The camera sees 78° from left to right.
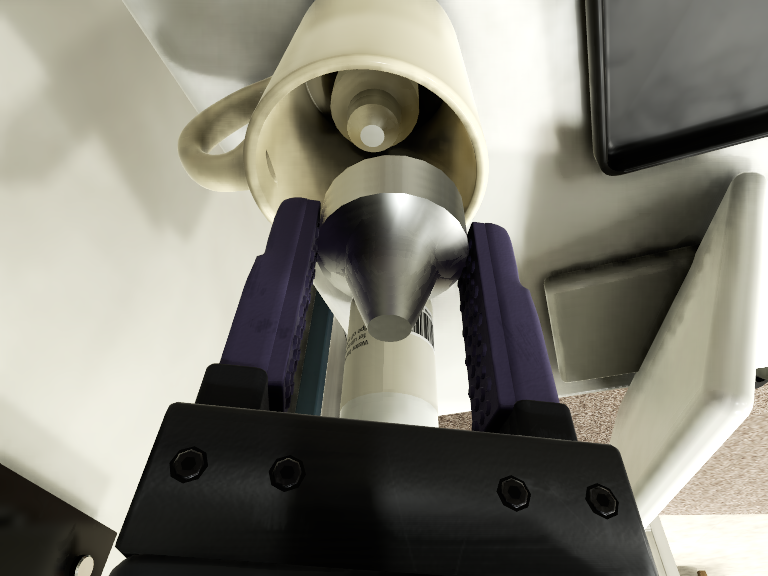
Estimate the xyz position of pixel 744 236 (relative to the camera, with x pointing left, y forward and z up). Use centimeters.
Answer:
(-16.3, 21.4, 2.3)

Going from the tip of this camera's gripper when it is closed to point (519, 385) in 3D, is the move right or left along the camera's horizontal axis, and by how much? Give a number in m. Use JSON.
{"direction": "right", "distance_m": 0.024}

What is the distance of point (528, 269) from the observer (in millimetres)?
314

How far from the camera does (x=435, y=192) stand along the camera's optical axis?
11.4 centimetres

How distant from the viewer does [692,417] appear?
0.583 feet

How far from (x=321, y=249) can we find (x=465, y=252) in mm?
37

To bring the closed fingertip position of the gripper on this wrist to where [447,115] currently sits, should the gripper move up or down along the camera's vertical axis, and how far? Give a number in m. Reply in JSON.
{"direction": "up", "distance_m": 0.063}

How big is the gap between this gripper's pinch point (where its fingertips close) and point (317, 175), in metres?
0.09

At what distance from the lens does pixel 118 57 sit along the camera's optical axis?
1.861 ft

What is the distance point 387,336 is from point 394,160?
0.145 feet

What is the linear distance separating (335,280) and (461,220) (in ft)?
0.12

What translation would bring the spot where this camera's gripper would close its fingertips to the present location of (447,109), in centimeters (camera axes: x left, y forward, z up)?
(-2.6, 8.5, 6.6)

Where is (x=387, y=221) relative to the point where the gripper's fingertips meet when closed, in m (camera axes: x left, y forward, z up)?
(0.002, -0.020, 0.001)

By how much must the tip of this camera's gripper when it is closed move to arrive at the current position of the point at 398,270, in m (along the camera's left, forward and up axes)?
(-0.001, -0.022, -0.011)

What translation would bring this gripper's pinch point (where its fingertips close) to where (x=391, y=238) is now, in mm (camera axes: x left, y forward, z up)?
(1, -19, -3)

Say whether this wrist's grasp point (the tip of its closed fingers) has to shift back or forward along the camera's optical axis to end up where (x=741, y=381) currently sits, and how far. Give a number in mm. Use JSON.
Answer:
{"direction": "forward", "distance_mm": 36}

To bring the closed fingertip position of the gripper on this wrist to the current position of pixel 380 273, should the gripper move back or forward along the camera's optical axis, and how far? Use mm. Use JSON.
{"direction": "back", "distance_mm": 22}

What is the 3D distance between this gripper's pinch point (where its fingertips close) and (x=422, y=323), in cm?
15.8

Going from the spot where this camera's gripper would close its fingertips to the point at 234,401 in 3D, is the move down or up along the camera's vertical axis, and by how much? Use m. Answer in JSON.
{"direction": "down", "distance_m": 0.033}

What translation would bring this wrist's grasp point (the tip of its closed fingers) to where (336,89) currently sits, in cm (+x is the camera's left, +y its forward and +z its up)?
(2.3, 7.6, 7.2)
